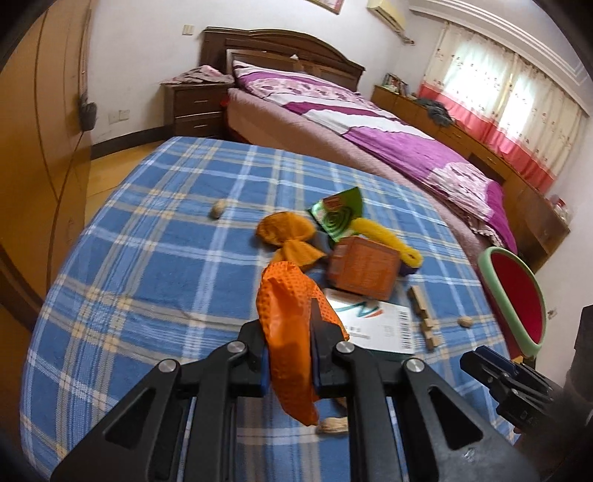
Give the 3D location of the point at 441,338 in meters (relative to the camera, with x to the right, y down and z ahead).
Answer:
(0.162, 0.103, 0.197)

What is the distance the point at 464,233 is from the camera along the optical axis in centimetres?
62.9

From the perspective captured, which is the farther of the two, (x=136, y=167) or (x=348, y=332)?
(x=136, y=167)

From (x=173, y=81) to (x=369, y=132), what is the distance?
4.509 ft

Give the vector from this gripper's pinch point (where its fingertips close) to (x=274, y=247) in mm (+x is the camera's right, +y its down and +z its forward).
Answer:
(-19, -32, 102)

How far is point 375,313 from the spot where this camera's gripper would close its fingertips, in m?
0.089

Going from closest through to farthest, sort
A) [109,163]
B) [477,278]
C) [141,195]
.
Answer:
[141,195] → [477,278] → [109,163]

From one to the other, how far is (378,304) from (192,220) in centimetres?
20.7

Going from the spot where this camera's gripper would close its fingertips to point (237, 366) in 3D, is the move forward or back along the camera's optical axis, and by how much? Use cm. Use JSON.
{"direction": "back", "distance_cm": 5.9}

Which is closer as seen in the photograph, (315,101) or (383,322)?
(383,322)

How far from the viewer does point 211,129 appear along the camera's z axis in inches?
57.42

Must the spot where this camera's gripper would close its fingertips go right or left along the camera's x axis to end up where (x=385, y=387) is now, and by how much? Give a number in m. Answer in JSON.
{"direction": "right", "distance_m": 0.031}

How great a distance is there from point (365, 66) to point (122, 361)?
3.528m

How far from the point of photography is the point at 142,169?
26.8 cm

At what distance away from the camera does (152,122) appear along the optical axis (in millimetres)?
1360

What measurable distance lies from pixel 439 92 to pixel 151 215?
373.0 centimetres

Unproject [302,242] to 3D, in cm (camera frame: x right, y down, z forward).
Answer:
(0.9, -0.3, 22.5)

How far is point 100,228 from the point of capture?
182mm

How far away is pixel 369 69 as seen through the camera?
2.375 m

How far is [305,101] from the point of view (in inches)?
49.18

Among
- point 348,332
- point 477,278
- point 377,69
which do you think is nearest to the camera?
point 348,332

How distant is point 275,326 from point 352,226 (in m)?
0.169

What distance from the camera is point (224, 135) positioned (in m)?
1.550

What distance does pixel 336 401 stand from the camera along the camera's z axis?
13.8 centimetres

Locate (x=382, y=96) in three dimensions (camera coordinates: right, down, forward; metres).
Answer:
(1.321, -2.217, 2.697)

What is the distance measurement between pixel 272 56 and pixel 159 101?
1052mm

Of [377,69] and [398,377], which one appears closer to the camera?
[398,377]
